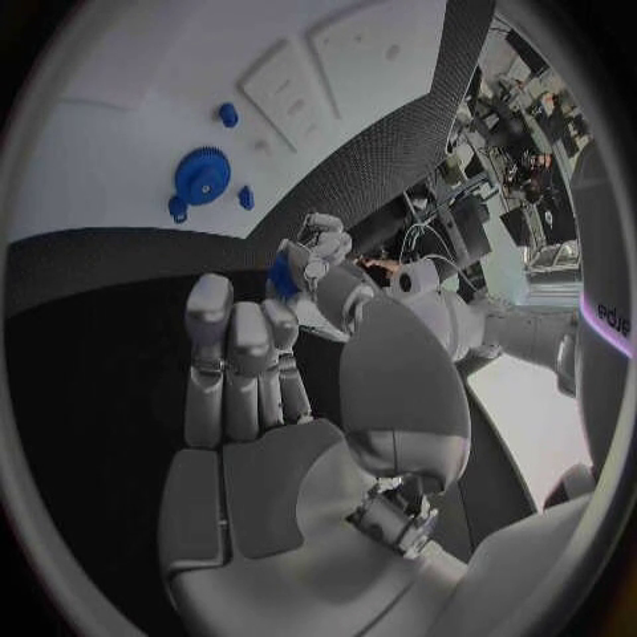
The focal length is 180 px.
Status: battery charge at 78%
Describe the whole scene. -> A grey robotic hand fills the foreground, with another robot hand and arm behind it. Several blue parts, including a toothed gear, rest on a pale surface beyond a dark edge. A cluttered room with equipment is visible on the right.
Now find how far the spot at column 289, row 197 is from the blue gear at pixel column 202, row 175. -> 18.3 centimetres
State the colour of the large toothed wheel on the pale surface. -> The large toothed wheel is blue.
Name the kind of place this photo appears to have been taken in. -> A robotics lab or workshop
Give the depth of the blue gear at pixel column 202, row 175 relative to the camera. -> 13.6 centimetres
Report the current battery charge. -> The battery charge is 78%.
